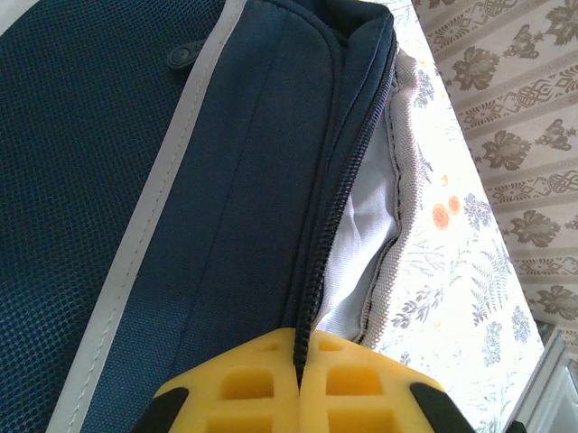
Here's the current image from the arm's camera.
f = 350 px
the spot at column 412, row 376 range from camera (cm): 7
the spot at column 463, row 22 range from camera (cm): 54
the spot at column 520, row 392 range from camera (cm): 52
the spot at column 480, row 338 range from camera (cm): 48
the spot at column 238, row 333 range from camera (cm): 11
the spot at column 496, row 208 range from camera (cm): 62
